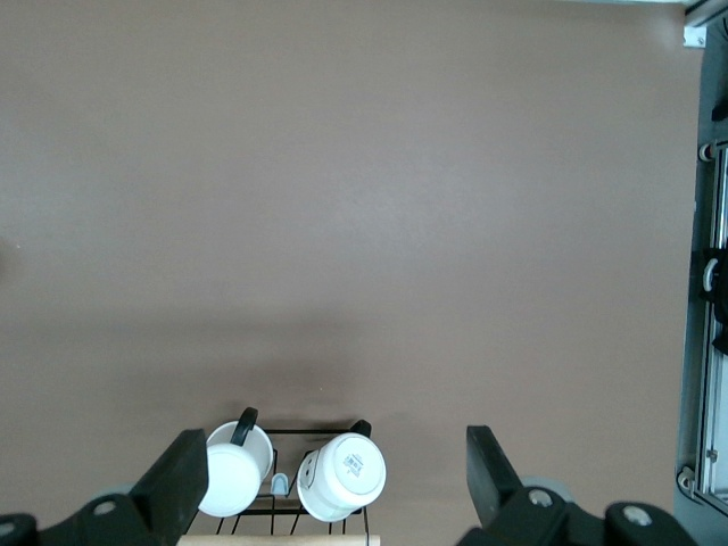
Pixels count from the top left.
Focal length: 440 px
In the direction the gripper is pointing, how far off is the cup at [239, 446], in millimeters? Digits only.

352

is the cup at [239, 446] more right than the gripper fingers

No.

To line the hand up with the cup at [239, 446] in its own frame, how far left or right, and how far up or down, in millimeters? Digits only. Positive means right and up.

[-141, -192]

